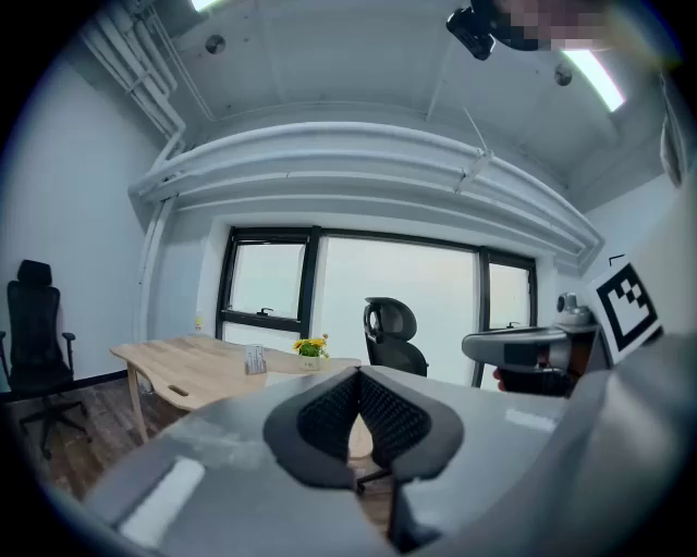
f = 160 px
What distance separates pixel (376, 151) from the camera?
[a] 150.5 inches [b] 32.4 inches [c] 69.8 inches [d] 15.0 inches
b
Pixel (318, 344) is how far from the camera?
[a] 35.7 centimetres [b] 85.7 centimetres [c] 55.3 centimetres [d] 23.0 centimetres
b
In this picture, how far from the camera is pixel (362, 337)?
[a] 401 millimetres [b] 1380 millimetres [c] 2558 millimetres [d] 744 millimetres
b
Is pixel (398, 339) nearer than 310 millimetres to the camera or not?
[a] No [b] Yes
a
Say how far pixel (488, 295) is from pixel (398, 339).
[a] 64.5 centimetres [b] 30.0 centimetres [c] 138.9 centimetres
c
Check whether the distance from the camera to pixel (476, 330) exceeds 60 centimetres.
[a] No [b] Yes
b
